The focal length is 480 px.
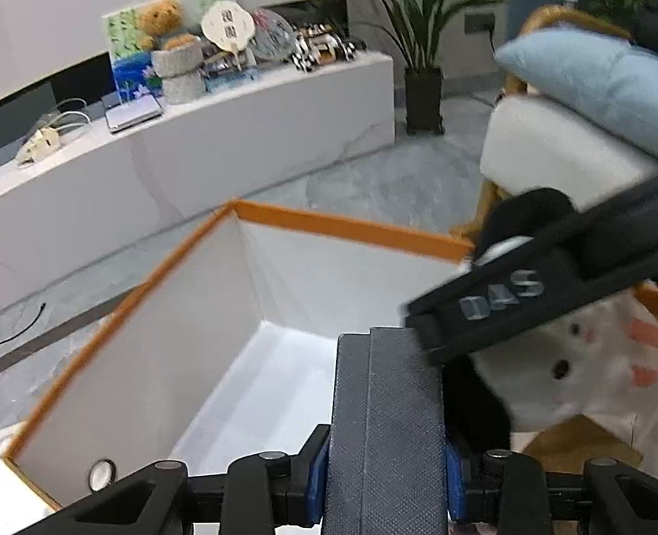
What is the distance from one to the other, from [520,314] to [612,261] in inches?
0.98

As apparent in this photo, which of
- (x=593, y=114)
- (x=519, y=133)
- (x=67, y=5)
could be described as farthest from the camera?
(x=67, y=5)

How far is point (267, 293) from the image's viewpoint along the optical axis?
13.73 inches

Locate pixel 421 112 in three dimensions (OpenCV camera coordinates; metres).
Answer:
(0.303, -0.538, 1.556)

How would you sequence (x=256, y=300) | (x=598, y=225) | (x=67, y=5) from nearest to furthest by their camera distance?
(x=598, y=225)
(x=256, y=300)
(x=67, y=5)

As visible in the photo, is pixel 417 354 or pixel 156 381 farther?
pixel 156 381

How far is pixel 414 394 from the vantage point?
5.04 inches

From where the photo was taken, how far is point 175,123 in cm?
116.1

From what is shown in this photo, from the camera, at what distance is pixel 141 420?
10.61 inches

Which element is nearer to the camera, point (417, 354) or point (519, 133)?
point (417, 354)

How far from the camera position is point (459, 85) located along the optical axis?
1.874 metres

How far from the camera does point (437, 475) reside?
0.109 m

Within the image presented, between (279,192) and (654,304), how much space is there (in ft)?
4.049

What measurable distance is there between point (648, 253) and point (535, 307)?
2.9cm

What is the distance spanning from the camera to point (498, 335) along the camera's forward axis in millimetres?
109

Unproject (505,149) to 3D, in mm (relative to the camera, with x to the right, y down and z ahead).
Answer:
(290, -205, 745)

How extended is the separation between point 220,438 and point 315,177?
1.190 m

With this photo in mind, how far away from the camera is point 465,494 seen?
9.4 cm

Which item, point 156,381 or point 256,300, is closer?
point 156,381

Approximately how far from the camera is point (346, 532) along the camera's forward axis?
103 mm

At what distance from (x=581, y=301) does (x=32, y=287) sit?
138.3cm

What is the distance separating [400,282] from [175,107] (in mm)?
1121

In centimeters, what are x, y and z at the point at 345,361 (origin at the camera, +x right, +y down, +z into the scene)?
(0.5, 2.8, 14.0)
